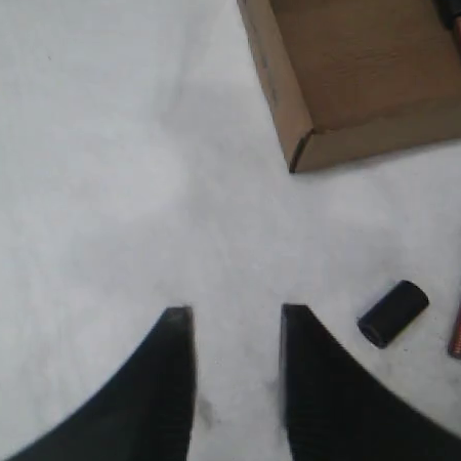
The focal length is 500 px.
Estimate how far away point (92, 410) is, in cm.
7.6
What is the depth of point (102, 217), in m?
0.275
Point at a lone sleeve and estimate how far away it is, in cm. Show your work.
Position in the image: (393, 315)
Edges: (366, 338), (419, 289)
Apparent span = √((419 - 366)² + (338 - 289)²) = 72 px
Real span ≈ 3.7 cm
Distance = focal length · real span / apparent span = 500 · 3.7 / 72 = 25.7 cm
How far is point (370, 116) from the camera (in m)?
0.249
